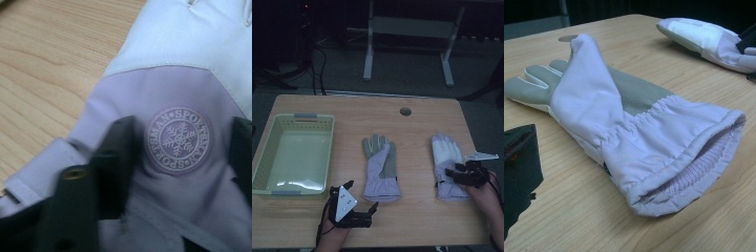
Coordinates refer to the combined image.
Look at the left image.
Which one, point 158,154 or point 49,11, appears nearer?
point 158,154

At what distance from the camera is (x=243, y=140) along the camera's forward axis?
0.07 meters

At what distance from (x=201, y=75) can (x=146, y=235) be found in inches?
2.58

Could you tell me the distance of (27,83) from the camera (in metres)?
0.17

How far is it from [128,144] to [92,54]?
0.10 meters

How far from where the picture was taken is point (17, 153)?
0.14 meters

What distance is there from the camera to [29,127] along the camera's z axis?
0.485ft

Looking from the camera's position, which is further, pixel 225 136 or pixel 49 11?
pixel 49 11

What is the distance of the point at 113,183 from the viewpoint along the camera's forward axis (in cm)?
6.9

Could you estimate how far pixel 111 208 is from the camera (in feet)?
0.24

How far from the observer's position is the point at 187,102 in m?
0.09

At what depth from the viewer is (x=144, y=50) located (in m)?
0.10

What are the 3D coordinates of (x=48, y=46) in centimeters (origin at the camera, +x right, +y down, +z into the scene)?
(-5.6, -5.9, 17.9)

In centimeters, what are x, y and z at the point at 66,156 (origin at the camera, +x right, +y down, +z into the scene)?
(-2.3, 1.3, 9.7)

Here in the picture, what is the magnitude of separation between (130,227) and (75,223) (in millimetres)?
42

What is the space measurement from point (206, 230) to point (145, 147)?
3.9cm

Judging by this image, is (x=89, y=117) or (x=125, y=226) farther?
(x=89, y=117)
